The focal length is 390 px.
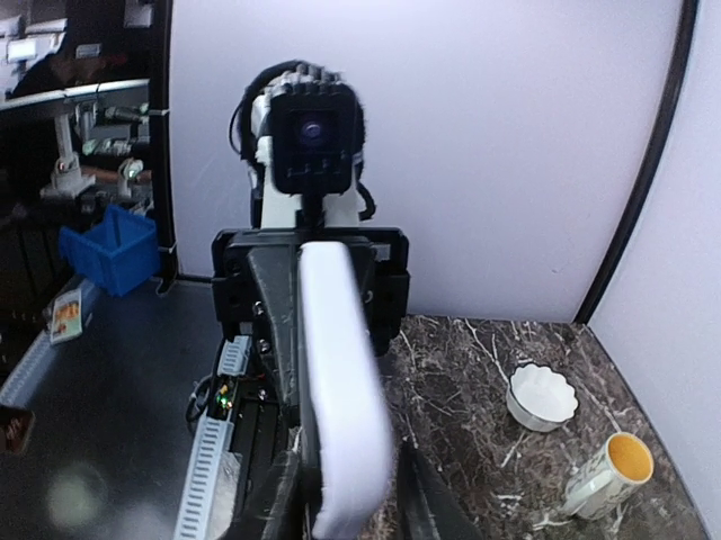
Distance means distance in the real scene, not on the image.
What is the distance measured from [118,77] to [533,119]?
0.84 metres

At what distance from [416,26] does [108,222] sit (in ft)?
2.58

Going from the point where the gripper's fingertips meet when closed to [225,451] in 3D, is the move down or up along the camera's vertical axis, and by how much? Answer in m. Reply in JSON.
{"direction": "down", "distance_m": 0.195}

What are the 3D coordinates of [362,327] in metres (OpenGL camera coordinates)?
(0.003, -0.012, -0.082)

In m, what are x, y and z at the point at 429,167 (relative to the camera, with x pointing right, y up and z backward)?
(0.148, 0.194, -0.694)

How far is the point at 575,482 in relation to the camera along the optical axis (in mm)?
441

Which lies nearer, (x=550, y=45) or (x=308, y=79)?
(x=308, y=79)

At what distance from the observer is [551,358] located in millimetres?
730

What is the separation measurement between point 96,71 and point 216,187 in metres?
0.37

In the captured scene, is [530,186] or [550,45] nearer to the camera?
[550,45]

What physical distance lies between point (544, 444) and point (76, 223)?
136.4 centimetres

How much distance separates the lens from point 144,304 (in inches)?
27.25

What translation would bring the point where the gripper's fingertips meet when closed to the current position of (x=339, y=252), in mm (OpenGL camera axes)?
(-3, 57, -6)

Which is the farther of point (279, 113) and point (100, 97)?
point (100, 97)

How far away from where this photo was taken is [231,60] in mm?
570

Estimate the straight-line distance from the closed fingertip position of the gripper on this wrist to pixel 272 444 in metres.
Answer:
0.45

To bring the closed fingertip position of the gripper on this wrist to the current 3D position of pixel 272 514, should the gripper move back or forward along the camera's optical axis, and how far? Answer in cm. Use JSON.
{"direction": "back", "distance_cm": 3.0}

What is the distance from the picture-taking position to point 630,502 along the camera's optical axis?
43.3 cm

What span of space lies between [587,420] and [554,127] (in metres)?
0.57

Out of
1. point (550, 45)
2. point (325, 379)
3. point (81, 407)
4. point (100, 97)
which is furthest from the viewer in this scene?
point (100, 97)

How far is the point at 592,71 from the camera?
589 mm

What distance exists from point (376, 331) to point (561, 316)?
893 millimetres

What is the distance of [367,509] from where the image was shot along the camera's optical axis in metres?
0.06

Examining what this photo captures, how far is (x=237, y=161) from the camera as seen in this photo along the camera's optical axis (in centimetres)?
66.9

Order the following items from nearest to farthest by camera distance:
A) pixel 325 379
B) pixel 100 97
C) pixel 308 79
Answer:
pixel 325 379 < pixel 308 79 < pixel 100 97

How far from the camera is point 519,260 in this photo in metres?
0.81

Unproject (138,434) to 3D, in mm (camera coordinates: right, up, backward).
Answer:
(-301, -233, -457)
